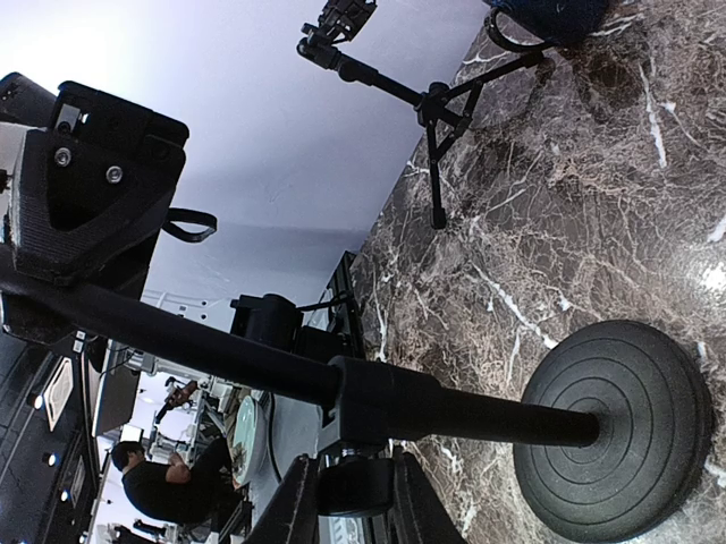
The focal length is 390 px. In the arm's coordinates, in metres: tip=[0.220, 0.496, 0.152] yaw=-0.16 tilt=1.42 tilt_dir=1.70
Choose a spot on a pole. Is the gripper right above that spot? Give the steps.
Pole: at (204, 346)
Spot straight below the gripper: (597, 481)
Error right in the picture ≈ 0.009 m (measured parallel to the ground, though from here the point appears left of the landing spot)
Error up in the picture ≈ 0.020 m
Picture right, in the arm's axes = (cos(yaw), sin(yaw)) = (cos(-0.16), sin(-0.16)) = (0.987, -0.159)
Picture up, in the arm's axes = (-sin(yaw), cos(yaw)) = (0.159, 0.987)
Move = error right × picture right + error up × picture up = 0.009 × (0.987, -0.159) + 0.020 × (0.159, 0.987) = (0.012, 0.018) m
New position = tip + move = (0.220, 0.496) + (0.012, 0.018) = (0.232, 0.514) m
Length of the move = √(0.012² + 0.018²) = 0.022 m
Lined up (within 0.02 m)? 0.022 ≥ 0.02, so no
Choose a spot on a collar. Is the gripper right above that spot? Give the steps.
Collar: at (386, 402)
Spot straight below the gripper: (597, 481)
Error right in the picture ≈ 0.012 m (measured parallel to the ground, though from here the point appears left of the landing spot)
Error up in the picture ≈ 0.016 m
Picture right, in the arm's axes = (cos(yaw), sin(yaw)) = (cos(-0.16), sin(-0.16)) = (0.987, -0.159)
Picture up, in the arm's axes = (-sin(yaw), cos(yaw)) = (0.159, 0.987)
Move = error right × picture right + error up × picture up = 0.012 × (0.987, -0.159) + 0.016 × (0.159, 0.987) = (0.014, 0.014) m
New position = tip + move = (0.220, 0.496) + (0.014, 0.014) = (0.234, 0.510) m
Length of the move = √(0.014² + 0.014²) = 0.01980 m
Lined up (within 0.02 m)? 0.01980 < 0.02, so yes
